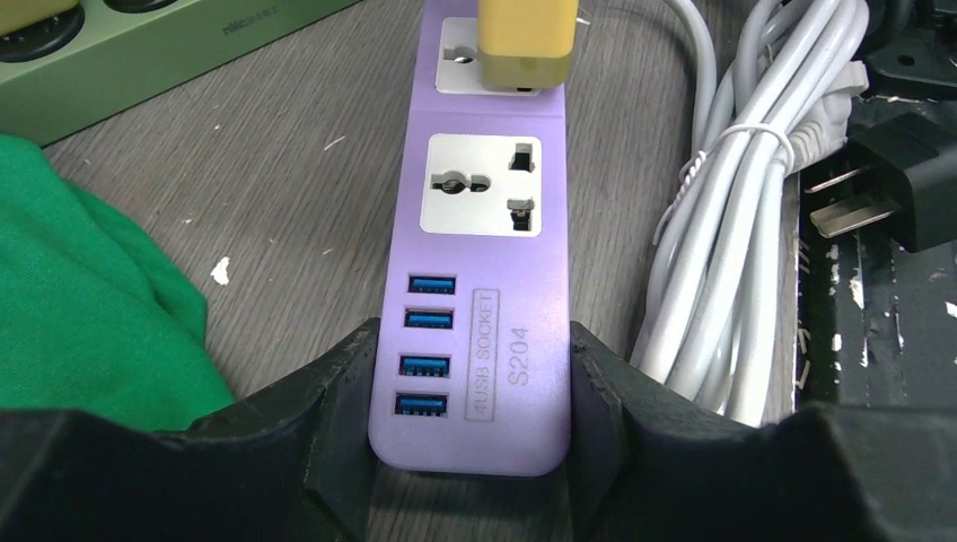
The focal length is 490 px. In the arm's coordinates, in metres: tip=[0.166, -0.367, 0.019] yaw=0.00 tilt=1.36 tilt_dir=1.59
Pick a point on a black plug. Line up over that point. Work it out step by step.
Black plug: at (898, 155)
Where the gripper would land: (470, 332)
Error right in the image ≈ 0.126 m
Error up in the image ≈ 0.043 m
Image right, in the arm's axes = (cos(yaw), sin(yaw)) = (cos(0.00), sin(0.00)) = (1.000, 0.000)
Image up, in the arm's axes = (-sin(yaw), cos(yaw)) = (0.000, 1.000)
Move = error right × image right + error up × image up = 0.126 × (1.000, 0.000) + 0.043 × (0.000, 1.000) = (0.126, 0.043) m
New position = tip + move = (0.166, -0.367) + (0.126, 0.043) = (0.292, -0.324) m
Length of the move = √(0.126² + 0.043²) = 0.133 m
Lined up already (within 0.02 m)? 0.133 ≥ 0.02, so no
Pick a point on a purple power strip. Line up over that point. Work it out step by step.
Purple power strip: at (470, 417)
Where the gripper would land: (470, 332)
Error right in the image ≈ 0.001 m
Error up in the image ≈ -0.031 m
Image right, in the arm's axes = (cos(yaw), sin(yaw)) = (cos(0.00), sin(0.00)) = (1.000, 0.000)
Image up, in the arm's axes = (-sin(yaw), cos(yaw)) = (0.000, 1.000)
Move = error right × image right + error up × image up = 0.001 × (1.000, 0.000) + (-0.031) × (0.000, 1.000) = (0.001, -0.031) m
New position = tip + move = (0.166, -0.367) + (0.001, -0.031) = (0.167, -0.398) m
Length of the move = √(0.001² + (-0.031)²) = 0.031 m
Lined up already (within 0.02 m)? 0.031 ≥ 0.02, so no
